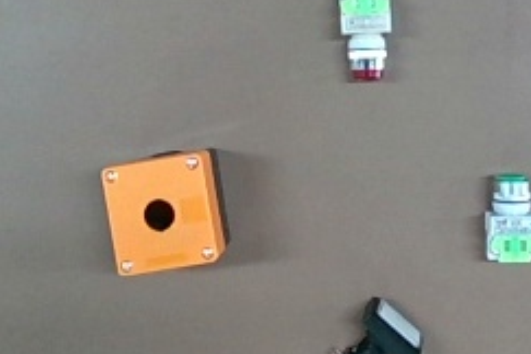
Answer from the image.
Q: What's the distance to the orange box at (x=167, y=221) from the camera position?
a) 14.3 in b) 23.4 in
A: b)
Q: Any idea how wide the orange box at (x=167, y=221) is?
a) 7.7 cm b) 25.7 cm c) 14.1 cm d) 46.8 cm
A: a)
